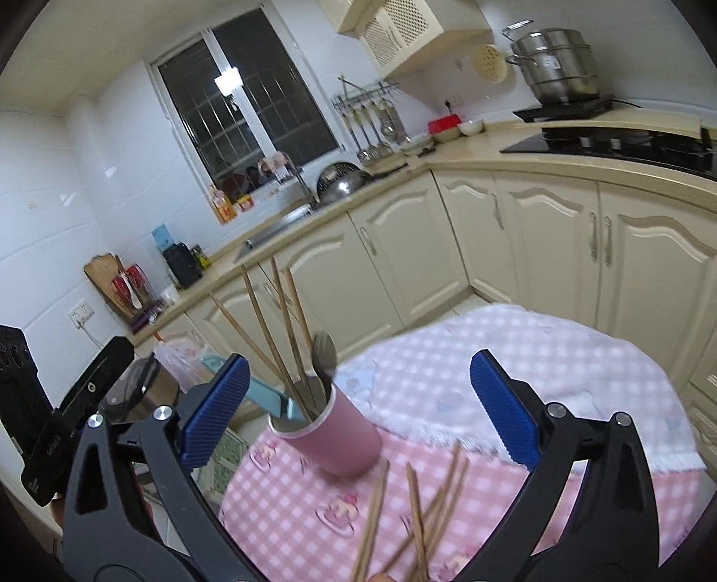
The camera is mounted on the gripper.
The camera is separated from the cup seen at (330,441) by 0.224 m.
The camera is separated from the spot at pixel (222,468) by 0.804 m.
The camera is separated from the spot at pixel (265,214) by 1.601 m.
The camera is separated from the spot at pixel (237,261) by 1.145 m.
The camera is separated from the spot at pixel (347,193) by 1.248 m.
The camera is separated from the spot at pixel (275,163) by 1.327 m.
